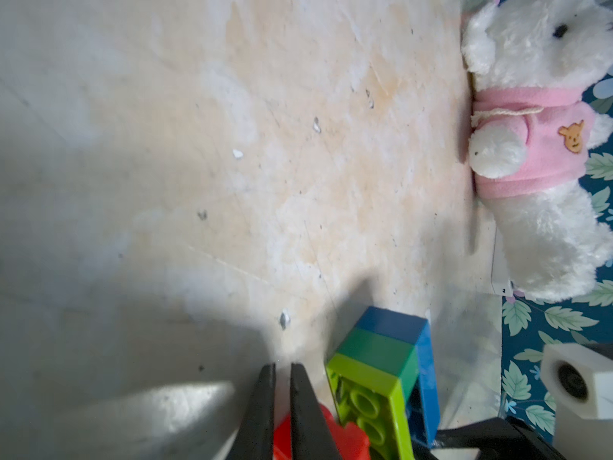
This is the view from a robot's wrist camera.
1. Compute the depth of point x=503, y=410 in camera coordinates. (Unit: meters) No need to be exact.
About 0.62m from the camera.
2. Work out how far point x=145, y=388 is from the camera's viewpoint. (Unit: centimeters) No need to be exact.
Roughly 7cm from the viewpoint.
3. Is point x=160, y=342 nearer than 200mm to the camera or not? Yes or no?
yes
